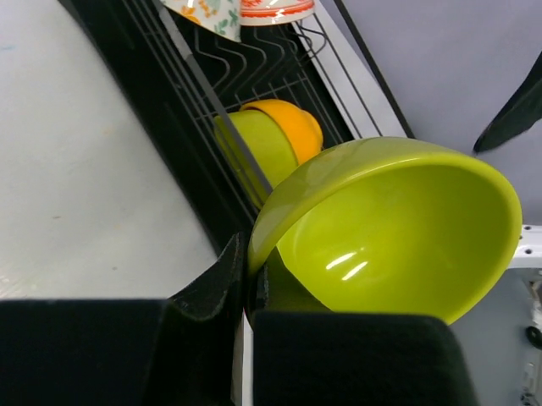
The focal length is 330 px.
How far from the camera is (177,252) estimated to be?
38.4 centimetres

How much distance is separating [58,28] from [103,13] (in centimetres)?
5.5

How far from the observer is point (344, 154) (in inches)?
4.63

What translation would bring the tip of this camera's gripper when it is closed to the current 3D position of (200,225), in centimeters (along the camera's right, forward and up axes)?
(-7.9, 25.7, -0.7)

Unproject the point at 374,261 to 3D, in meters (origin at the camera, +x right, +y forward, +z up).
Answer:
(0.056, 0.176, -0.030)

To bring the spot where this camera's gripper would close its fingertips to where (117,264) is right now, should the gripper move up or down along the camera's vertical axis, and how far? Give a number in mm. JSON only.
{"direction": "down", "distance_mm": 45}

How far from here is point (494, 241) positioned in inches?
5.43

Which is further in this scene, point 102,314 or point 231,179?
point 231,179

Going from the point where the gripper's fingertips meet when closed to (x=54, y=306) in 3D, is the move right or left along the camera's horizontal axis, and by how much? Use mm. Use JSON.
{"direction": "left", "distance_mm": 16}

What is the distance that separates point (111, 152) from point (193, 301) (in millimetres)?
342

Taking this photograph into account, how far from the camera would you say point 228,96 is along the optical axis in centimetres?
40.1

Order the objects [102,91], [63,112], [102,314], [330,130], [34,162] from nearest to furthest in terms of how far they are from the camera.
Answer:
[102,314] < [34,162] < [63,112] < [102,91] < [330,130]

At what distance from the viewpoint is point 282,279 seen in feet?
0.31

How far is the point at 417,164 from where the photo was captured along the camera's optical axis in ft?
0.33

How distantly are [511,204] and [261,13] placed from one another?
341 mm

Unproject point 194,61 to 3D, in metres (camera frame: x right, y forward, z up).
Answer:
(-0.064, 0.280, 0.122)

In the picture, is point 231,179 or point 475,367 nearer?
point 231,179

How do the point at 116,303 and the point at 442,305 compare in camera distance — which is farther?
the point at 442,305

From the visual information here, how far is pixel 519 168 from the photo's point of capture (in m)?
0.68

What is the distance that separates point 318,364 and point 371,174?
7.6 cm

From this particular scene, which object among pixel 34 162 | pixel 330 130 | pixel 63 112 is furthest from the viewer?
pixel 330 130

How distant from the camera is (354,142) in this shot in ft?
0.42

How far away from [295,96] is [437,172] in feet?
1.18

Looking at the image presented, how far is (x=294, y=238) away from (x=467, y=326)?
2.217 feet

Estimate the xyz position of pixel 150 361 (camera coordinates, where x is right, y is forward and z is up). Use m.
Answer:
(-0.012, 0.033, -0.016)

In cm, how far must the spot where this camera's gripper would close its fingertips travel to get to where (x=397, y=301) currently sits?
8.0

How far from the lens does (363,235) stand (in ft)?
0.57
